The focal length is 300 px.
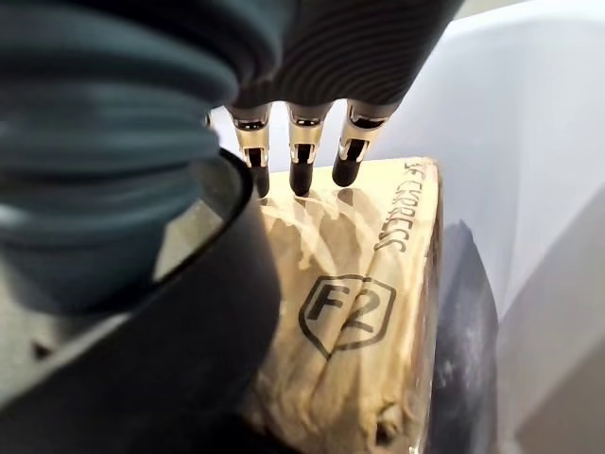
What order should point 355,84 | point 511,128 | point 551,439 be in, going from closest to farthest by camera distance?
point 355,84, point 551,439, point 511,128

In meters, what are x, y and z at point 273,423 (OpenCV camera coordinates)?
(-0.004, 0.056, 0.092)

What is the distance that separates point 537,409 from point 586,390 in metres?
0.029

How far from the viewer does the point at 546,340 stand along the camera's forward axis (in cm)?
18.6

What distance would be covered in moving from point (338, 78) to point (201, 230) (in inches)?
2.12

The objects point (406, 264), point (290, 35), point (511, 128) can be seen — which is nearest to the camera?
point (290, 35)

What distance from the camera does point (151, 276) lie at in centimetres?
6.4

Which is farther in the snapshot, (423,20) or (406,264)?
(406,264)

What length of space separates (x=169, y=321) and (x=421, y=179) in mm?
141

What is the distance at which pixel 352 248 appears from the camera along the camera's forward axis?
123 mm

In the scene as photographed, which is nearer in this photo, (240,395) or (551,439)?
(240,395)

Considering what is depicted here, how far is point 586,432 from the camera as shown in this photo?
0.508ft

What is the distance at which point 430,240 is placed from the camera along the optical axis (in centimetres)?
12.3

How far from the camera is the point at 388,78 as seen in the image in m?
0.080

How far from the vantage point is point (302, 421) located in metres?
0.091

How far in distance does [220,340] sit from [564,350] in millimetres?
212

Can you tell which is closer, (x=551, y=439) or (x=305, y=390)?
(x=305, y=390)

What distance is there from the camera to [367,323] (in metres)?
0.099

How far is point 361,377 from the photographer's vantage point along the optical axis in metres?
0.092

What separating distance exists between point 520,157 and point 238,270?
0.796 feet

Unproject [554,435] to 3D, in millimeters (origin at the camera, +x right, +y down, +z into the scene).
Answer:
(152, 110, 167)

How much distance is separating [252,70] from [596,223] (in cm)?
22.1

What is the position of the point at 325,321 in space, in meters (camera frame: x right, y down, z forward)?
(0.013, 0.028, 0.104)
